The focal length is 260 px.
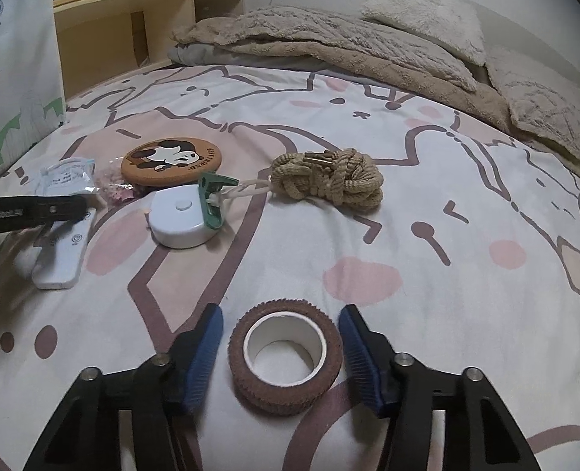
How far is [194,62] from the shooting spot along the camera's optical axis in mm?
573

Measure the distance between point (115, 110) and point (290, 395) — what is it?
1.582 feet

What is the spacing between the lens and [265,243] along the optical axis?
5.87 inches

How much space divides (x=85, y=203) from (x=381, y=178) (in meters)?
0.23

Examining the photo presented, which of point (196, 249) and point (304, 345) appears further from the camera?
point (196, 249)

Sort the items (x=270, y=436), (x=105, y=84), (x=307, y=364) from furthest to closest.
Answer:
(x=105, y=84) > (x=307, y=364) > (x=270, y=436)

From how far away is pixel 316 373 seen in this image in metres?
0.07

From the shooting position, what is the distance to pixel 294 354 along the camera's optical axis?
10.0cm

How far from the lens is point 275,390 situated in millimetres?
70

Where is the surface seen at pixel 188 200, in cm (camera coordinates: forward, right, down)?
(15.9, -6.7, -2.4)

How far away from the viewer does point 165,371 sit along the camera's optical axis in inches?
2.62

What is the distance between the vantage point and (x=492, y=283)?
0.398 ft

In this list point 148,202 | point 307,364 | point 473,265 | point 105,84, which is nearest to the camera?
point 307,364

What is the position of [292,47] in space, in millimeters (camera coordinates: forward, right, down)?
(484, 10, -445)

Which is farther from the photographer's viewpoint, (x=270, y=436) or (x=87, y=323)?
(x=87, y=323)

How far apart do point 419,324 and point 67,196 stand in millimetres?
249

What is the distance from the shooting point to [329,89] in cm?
38.4

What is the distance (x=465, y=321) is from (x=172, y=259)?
0.17 m

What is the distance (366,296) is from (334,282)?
0.058ft

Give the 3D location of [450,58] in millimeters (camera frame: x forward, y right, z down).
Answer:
(437, 413, -455)

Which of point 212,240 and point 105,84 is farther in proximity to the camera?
point 105,84

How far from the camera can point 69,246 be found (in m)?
0.13

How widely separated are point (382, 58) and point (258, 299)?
60.9cm
